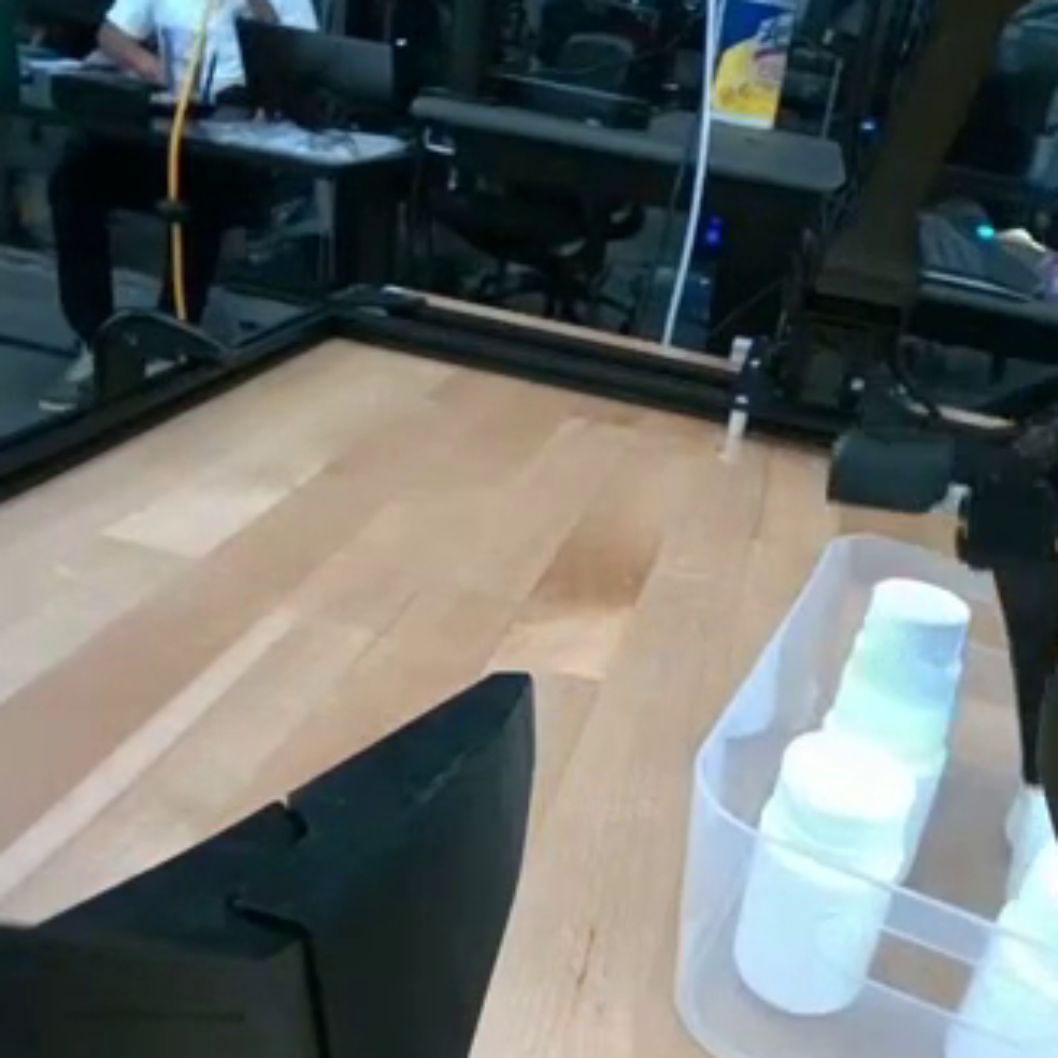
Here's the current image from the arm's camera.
<question>Ignore everything else; how wide is the white bottle seen at column 804, row 885? Give it in cm.</question>
<answer>Approximately 3.3 centimetres.</answer>
